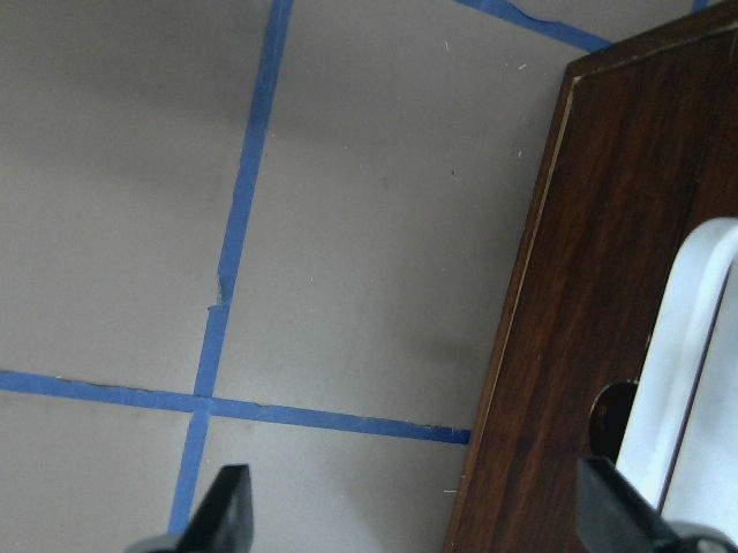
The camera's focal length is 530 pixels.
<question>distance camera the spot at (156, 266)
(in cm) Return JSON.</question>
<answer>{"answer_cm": 27.0}</answer>
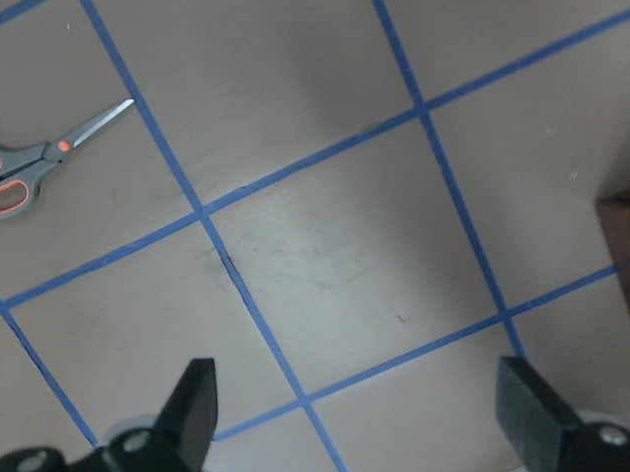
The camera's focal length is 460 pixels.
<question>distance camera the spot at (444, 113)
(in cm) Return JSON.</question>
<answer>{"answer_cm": 43.3}</answer>
